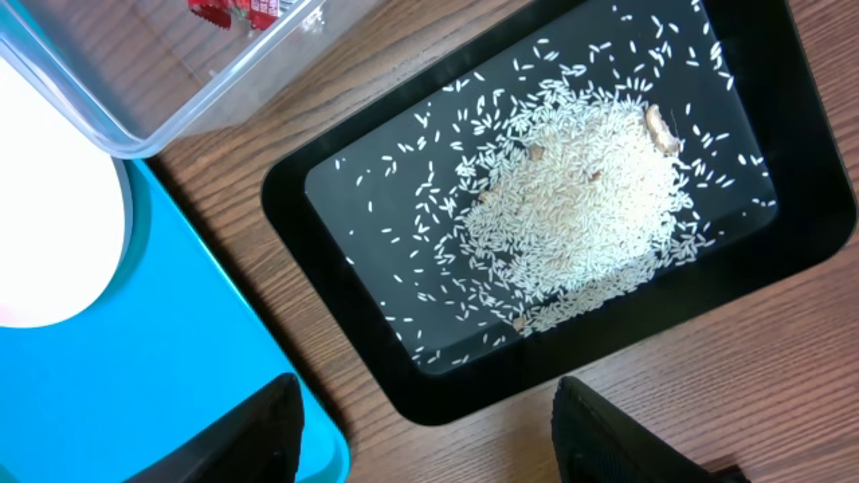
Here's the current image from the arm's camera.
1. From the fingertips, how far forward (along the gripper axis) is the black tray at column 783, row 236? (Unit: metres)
Around 0.164 m
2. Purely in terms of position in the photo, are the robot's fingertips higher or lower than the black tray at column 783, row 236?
Lower
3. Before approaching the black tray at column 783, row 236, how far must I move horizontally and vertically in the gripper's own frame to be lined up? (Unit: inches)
Right by 8.4 in, down by 1.3 in
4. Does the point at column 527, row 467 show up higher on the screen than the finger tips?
No
